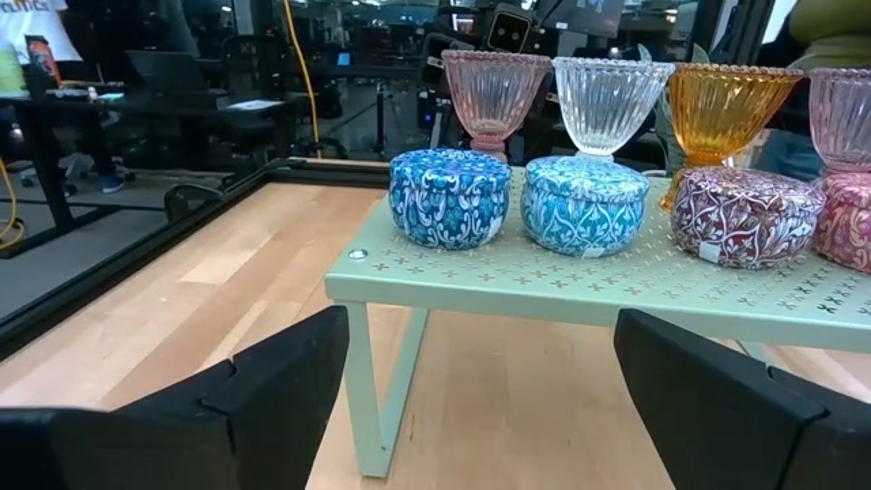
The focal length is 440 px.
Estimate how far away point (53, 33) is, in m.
2.239
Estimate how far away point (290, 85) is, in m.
2.830
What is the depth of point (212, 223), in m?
0.582
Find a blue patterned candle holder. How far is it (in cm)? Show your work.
Location: (449, 183)
Opposite edges: (390, 195), (507, 203)
Apparent size = sqrt((507 - 390)^2 + (203 - 195)^2) = 117 px
True size: about 5.7 cm
Distance = focal length * true size / apparent size = 440 * 5.7 / 117 = 21.4 cm
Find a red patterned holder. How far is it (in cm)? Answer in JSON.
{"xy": [745, 211], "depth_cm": 20.1}
